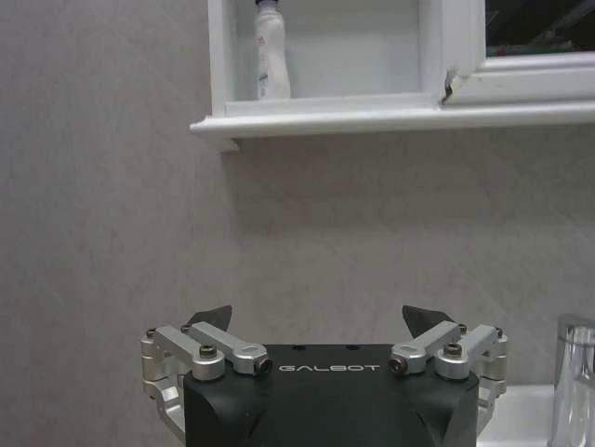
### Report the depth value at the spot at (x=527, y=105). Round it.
Approximately 42 cm

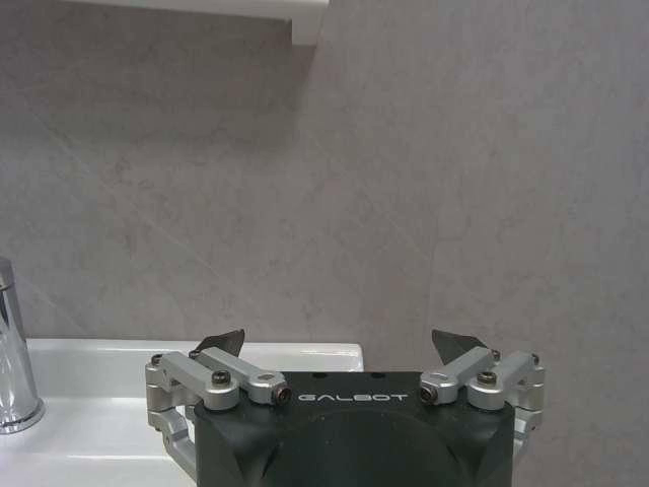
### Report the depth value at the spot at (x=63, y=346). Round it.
Approximately 49 cm

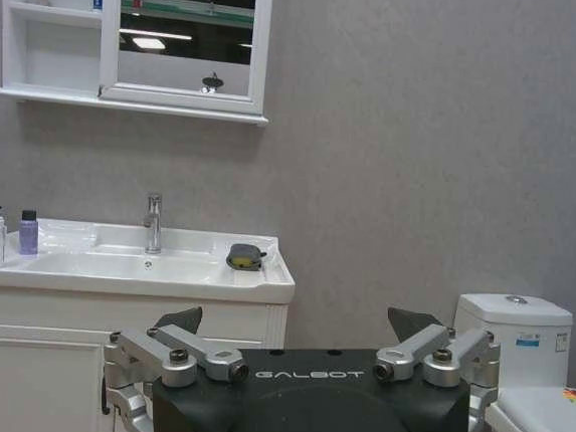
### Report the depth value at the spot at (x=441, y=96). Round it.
Approximately 135 cm

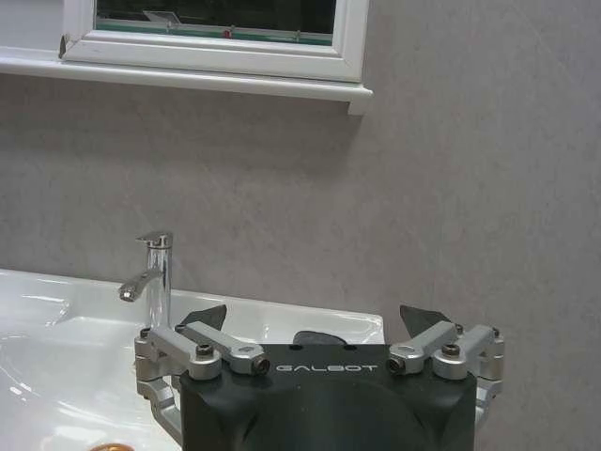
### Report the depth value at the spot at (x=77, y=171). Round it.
Approximately 72 cm

